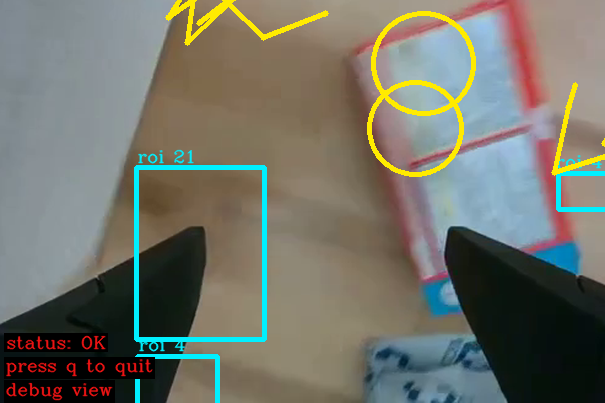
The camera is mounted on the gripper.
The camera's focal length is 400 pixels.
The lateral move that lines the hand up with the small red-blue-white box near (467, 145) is 6.7 cm to the right.
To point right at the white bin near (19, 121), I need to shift 15.6 cm to the left and 1.3 cm up.
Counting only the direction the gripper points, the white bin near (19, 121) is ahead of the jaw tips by 10.8 cm.
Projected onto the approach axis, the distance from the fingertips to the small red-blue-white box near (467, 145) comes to 8.1 cm.
